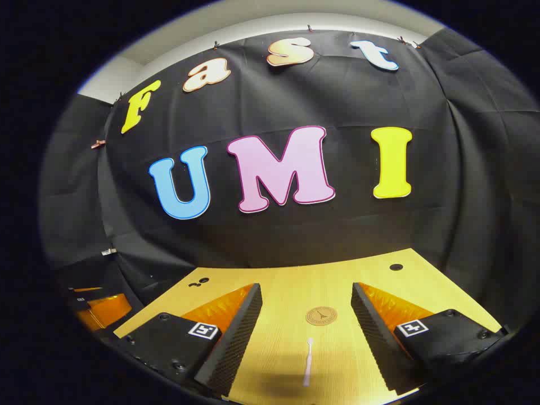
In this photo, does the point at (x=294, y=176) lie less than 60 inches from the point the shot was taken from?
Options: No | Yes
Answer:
Yes
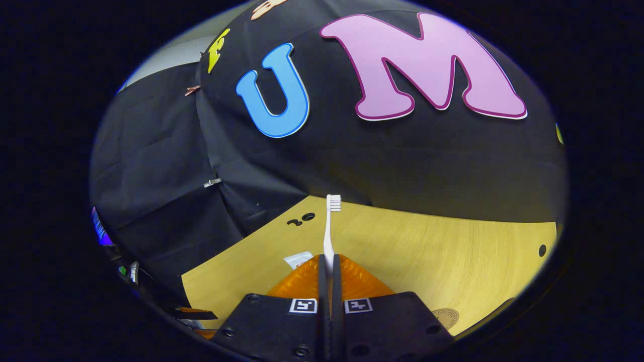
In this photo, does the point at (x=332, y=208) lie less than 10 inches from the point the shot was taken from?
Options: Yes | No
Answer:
Yes
